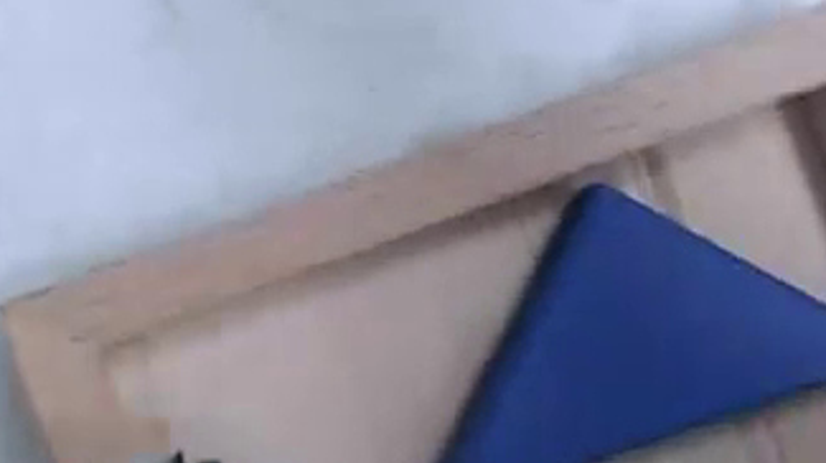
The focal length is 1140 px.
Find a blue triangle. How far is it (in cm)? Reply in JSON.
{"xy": [634, 347], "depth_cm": 15.0}
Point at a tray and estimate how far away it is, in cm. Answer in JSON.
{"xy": [458, 169], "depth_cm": 15.0}
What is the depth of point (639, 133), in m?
0.15
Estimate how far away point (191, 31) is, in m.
0.15
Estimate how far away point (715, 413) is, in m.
0.15
